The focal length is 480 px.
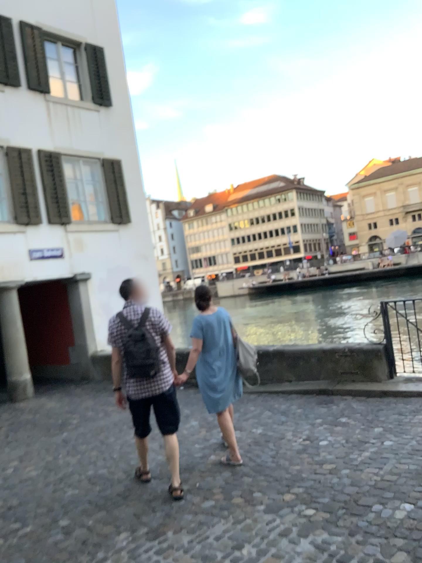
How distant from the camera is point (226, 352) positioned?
425 cm

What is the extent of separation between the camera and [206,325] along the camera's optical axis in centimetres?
420

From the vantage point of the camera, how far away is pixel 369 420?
4.95m

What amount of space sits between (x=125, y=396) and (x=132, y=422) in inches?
12.1

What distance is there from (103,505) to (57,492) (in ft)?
1.93

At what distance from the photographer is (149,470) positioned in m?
4.20

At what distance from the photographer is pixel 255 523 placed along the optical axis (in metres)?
3.03

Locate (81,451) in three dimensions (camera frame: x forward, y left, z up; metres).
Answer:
(4.98, 1.35, -1.84)

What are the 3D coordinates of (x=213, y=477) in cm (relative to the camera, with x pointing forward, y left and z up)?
(389, -3, -165)

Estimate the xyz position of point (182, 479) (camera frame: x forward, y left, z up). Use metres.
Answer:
(3.93, 0.23, -1.68)

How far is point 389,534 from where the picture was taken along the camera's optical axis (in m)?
2.70

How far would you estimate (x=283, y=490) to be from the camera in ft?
11.3

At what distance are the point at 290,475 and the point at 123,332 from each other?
172cm

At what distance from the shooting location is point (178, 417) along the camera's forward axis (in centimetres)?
398

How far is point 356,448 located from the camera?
4.13 metres
